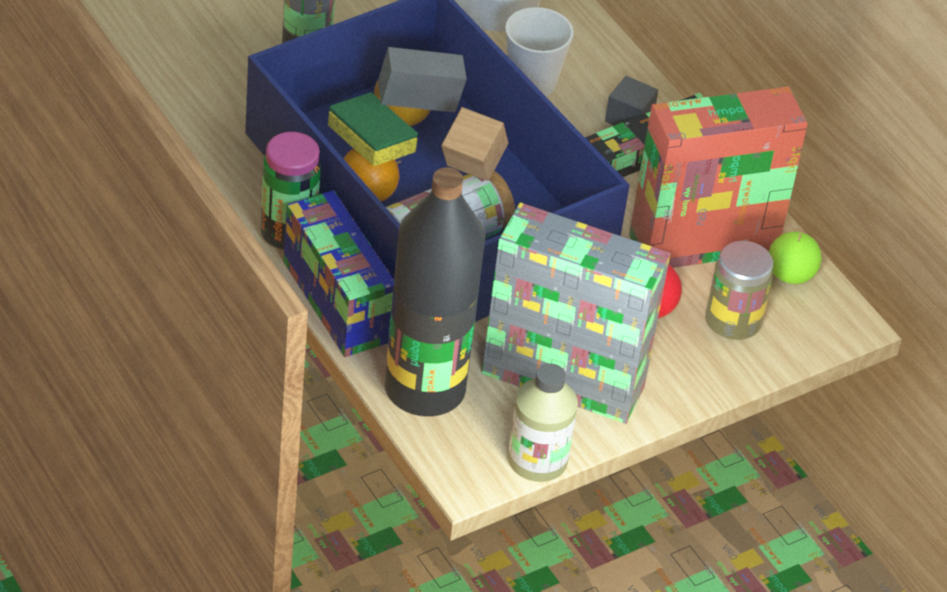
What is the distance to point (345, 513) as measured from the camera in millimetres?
3867

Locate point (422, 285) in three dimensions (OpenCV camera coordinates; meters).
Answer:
(-0.052, -0.011, 2.920)

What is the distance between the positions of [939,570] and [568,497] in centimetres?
51.1

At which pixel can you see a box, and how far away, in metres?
[339, 272], 3.068 metres

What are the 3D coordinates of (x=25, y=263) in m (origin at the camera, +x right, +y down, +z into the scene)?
(-0.502, -0.036, 3.228)

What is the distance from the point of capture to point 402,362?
9.892ft

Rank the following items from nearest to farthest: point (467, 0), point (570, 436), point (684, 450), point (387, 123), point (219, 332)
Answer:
1. point (219, 332)
2. point (570, 436)
3. point (387, 123)
4. point (467, 0)
5. point (684, 450)

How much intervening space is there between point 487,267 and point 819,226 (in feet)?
2.533

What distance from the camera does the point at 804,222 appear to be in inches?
148.46

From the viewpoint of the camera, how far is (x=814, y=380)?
316.0 cm

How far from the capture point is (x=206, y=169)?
10.795 ft

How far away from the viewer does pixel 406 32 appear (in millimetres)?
3376

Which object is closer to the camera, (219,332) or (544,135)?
(219,332)

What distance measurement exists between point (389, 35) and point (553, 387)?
0.613 metres

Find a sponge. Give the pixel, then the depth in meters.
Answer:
(372, 129), 3.217 meters

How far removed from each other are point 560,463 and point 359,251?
0.320 metres

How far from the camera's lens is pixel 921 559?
3793mm

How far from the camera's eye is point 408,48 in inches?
133.78

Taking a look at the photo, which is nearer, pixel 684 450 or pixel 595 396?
pixel 595 396
